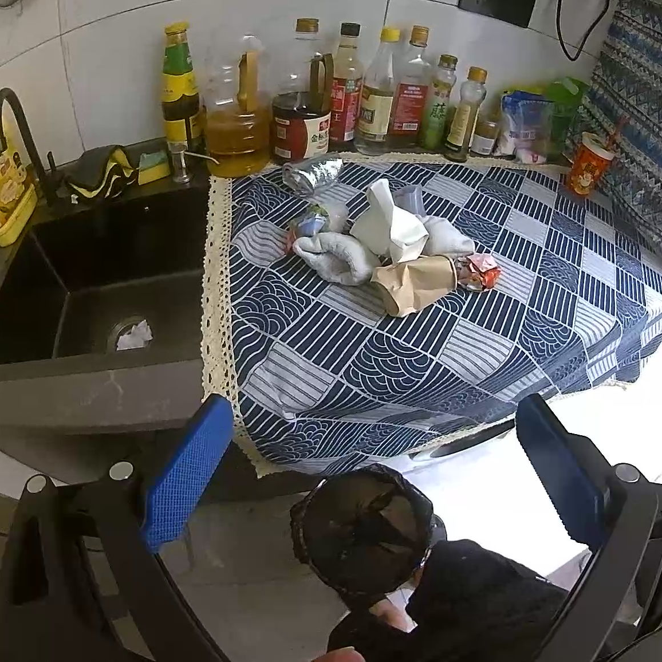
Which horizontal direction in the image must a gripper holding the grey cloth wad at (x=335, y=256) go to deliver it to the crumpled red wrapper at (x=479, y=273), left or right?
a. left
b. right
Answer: b
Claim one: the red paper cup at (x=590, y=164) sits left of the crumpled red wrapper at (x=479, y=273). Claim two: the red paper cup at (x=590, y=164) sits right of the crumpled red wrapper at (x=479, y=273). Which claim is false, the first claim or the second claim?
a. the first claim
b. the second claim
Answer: a
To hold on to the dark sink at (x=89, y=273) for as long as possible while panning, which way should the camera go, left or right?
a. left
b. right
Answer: a
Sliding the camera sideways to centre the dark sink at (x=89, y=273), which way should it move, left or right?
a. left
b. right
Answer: a
